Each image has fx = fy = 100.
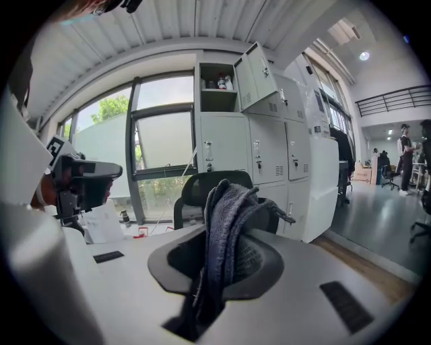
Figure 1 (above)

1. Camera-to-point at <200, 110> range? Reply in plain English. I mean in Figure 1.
The point at <200, 110> appears at a camera distance of 21.2 in.
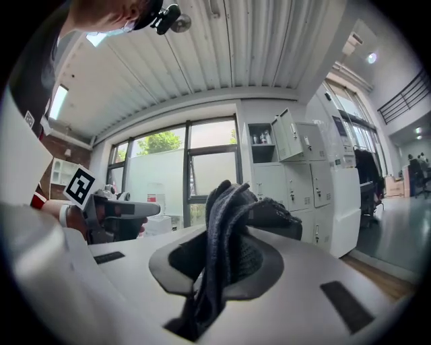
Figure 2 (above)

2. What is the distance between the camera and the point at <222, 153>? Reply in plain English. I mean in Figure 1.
Along the camera's viewing axis, the point at <222, 153> is 22.5 in out.
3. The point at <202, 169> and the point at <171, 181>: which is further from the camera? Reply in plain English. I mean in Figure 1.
Ranking the point at <202, 169> and the point at <171, 181> by depth, the farther comes out as the point at <171, 181>.
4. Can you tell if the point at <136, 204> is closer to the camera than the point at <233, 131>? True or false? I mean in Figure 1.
false
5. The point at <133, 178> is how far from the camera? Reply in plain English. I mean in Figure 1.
The point at <133, 178> appears at a camera distance of 45.1 in.
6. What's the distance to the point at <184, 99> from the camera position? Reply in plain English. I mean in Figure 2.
From the lens, the point at <184, 99> is about 63.6 in away.
